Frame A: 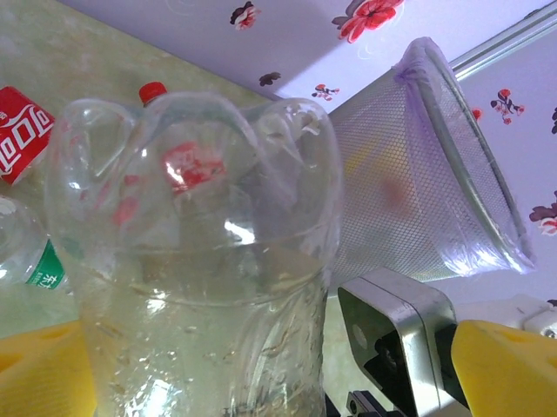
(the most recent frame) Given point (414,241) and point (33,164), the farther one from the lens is point (414,241).
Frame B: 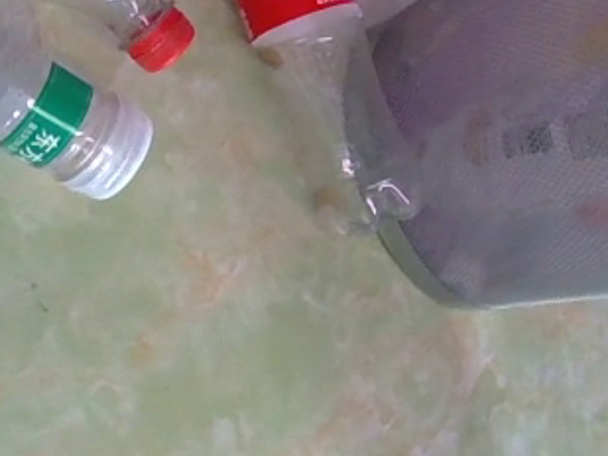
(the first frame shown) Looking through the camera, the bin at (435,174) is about 10.7 inches away.
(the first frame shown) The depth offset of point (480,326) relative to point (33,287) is -7.1 inches.
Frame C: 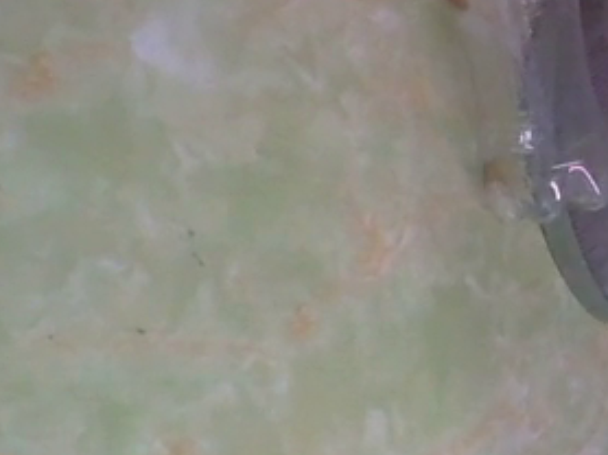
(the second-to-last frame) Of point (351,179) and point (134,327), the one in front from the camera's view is point (134,327).
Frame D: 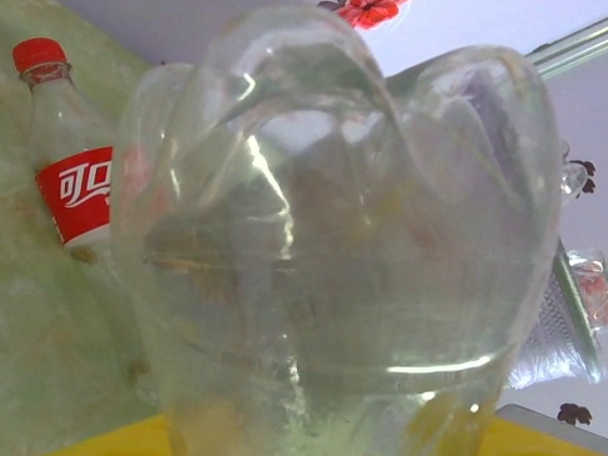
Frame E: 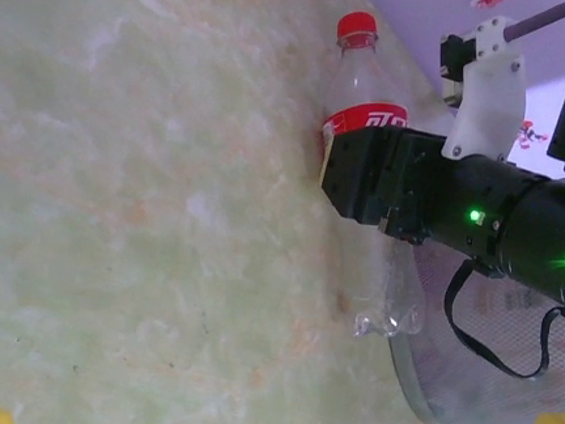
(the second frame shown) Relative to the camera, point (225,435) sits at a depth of 14.2 inches.
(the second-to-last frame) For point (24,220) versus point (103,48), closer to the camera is point (24,220).
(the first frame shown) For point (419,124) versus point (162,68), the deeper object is point (162,68).
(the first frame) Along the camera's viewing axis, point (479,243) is 11.0 inches out.
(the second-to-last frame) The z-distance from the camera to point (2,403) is 9.9 inches.
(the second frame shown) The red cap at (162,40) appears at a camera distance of 12.9 inches.
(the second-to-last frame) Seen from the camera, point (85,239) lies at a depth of 12.1 inches.
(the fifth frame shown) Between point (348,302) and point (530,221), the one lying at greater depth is point (348,302).
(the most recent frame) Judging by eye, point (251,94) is 13.8 inches from the camera.
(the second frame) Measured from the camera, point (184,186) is 14.6 inches away.
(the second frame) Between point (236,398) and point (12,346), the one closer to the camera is point (12,346).
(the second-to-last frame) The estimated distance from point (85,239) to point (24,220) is 1.5 inches.
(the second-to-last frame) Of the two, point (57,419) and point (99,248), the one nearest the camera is point (57,419).
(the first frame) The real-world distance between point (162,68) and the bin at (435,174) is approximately 14.8 inches.
